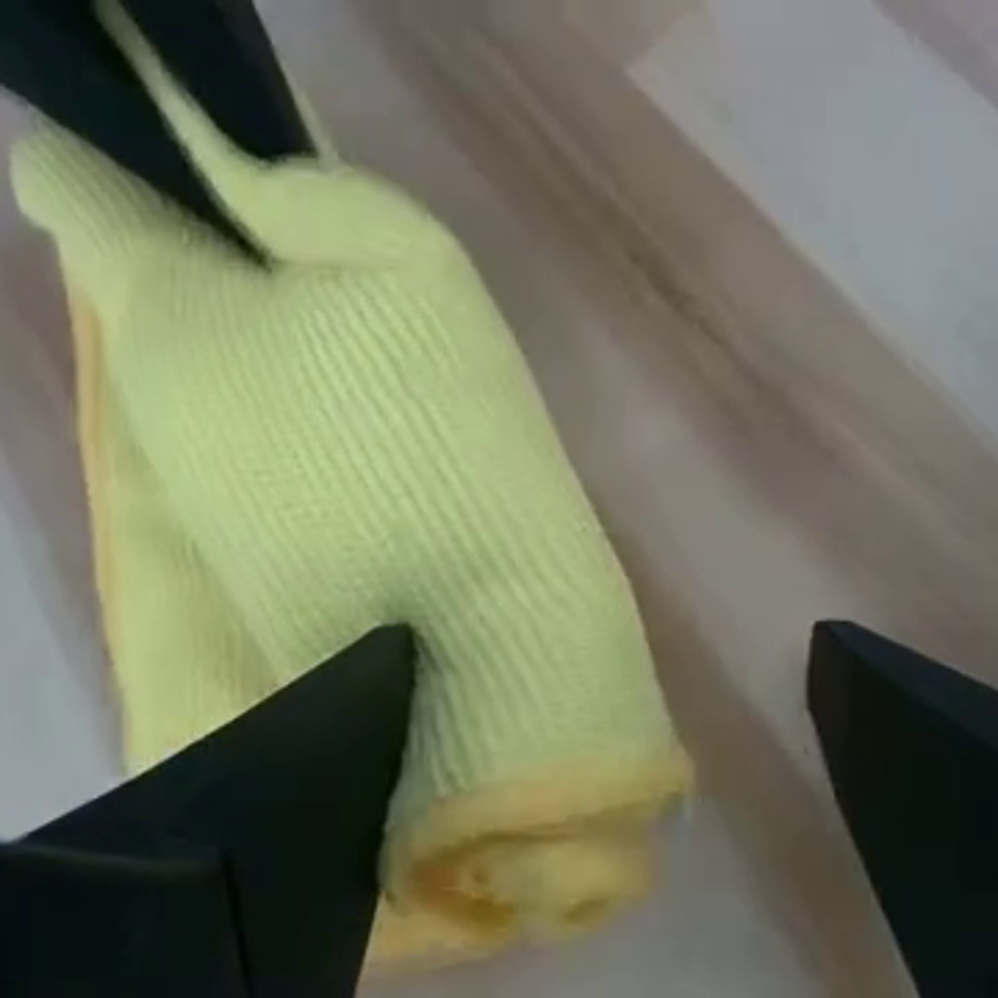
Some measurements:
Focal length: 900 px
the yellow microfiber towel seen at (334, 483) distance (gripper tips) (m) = 0.042
